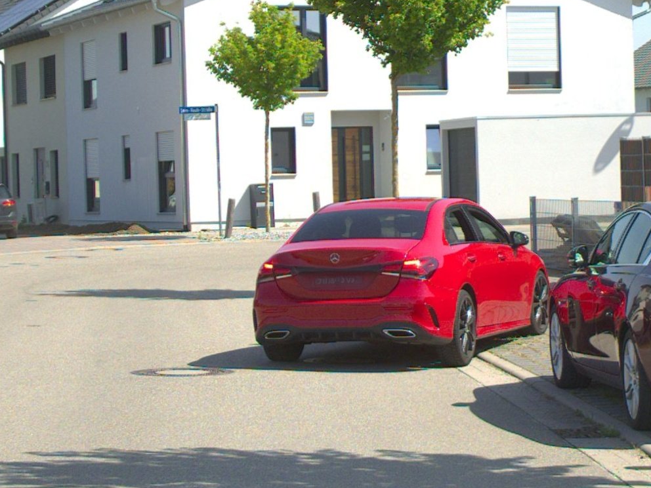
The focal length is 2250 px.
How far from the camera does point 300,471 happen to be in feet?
40.5

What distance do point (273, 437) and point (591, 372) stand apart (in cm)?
341

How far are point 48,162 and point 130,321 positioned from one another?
157 feet

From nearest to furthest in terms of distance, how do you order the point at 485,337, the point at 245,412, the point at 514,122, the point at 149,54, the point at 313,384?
1. the point at 245,412
2. the point at 313,384
3. the point at 485,337
4. the point at 514,122
5. the point at 149,54

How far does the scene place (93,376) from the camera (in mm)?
18153

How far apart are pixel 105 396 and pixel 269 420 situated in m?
1.92

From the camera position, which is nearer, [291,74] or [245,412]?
[245,412]

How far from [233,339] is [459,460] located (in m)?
9.50

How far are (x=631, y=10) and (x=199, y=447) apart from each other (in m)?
48.7

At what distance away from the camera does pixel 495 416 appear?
15182 millimetres

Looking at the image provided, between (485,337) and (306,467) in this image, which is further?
(485,337)

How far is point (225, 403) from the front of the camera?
52.7 ft

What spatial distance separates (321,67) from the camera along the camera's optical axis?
48839 mm

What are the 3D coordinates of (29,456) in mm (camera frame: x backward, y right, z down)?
(-12996, -1704, 1215)

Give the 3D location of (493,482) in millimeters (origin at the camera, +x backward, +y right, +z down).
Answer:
(-11784, 881, 1241)

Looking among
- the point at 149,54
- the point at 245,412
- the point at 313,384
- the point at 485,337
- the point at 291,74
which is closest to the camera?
the point at 245,412

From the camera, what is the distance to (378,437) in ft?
45.6

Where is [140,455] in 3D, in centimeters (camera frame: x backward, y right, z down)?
(-1299, -107, 121)

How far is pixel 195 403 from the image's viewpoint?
1607 centimetres

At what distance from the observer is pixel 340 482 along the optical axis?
1176 centimetres

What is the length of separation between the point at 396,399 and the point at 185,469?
4278 millimetres

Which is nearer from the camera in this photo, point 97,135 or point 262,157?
point 262,157

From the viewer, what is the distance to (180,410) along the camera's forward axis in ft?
51.0
